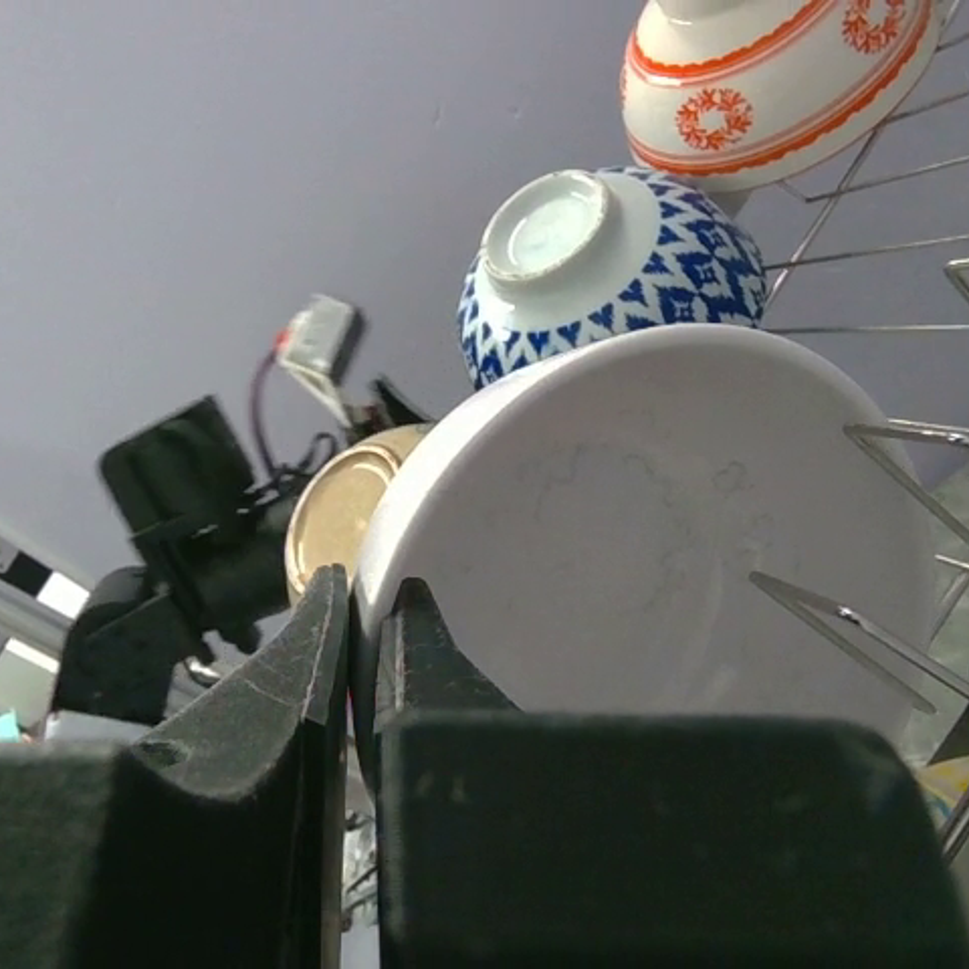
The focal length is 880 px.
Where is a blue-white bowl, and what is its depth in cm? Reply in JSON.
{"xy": [618, 257], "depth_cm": 28.3}
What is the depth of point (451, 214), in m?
0.614
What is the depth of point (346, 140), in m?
0.603
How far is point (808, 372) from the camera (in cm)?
15.1
